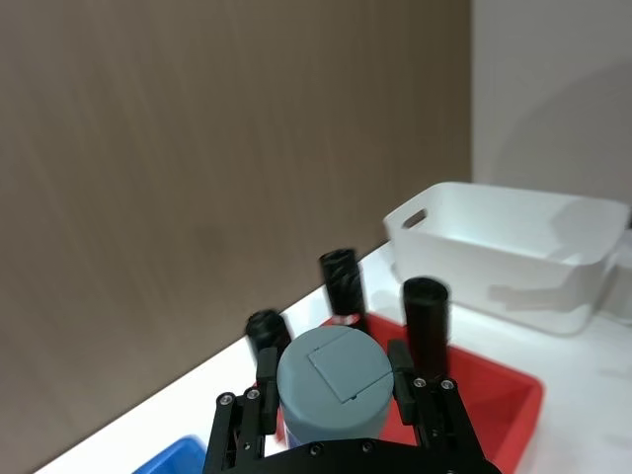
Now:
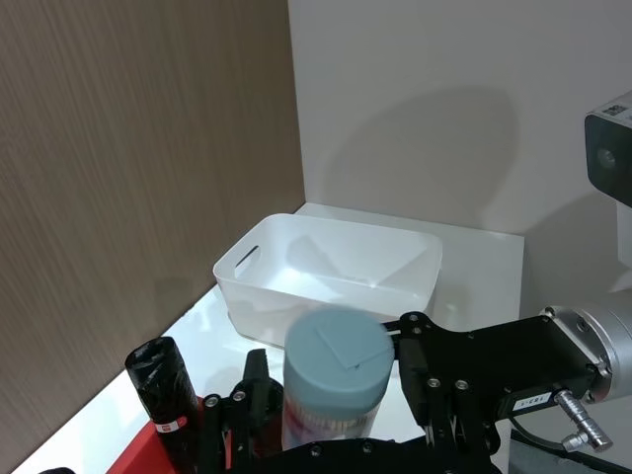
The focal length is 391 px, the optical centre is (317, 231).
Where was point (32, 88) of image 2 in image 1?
[269, 61]
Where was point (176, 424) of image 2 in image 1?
[351, 318]
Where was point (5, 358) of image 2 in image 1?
[232, 259]
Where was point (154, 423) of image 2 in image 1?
[334, 315]
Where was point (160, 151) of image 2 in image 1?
[348, 118]
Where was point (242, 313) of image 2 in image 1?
[406, 260]
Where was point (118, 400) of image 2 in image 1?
[298, 317]
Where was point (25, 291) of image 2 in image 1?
[248, 212]
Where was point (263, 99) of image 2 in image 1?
[437, 79]
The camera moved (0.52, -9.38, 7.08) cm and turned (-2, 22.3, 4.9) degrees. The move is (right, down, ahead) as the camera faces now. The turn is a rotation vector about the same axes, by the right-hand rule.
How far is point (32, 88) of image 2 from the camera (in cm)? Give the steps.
Match in image 1: (269, 61)
Lens distortion: small
Without the rotation = (269, 61) rotated by (2, -22.3, -4.9) degrees = (76, 30)
Disparity in y = 30 − 88 = -58 px
Pixels from centre = 30 − 231 = -201 px
Depth = (focal length × move down − pixels from centre × move ahead) / disparity = (391 × (-9.38) − (-201) × 7.08) / (-58) = (-3667.58 − (-1423.08)) / (-58) = -2244.5 / (-58) = 38.7 cm
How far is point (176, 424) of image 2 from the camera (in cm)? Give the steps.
Match in image 1: (351, 318)
Lens distortion: small
Without the rotation = (351, 318) rotated by (2, -22.3, -4.9) degrees = (203, 310)
Disparity in y = 310 − 424 = -114 px
Pixels from centre = 310 − 231 = 79 px
Depth = (focal length × move down − pixels from centre × move ahead) / disparity = (391 × (-9.38) − 79 × 7.08) / (-114) = (-3667.58 − 559.32) / (-114) = -4226.9 / (-114) = 37.1 cm
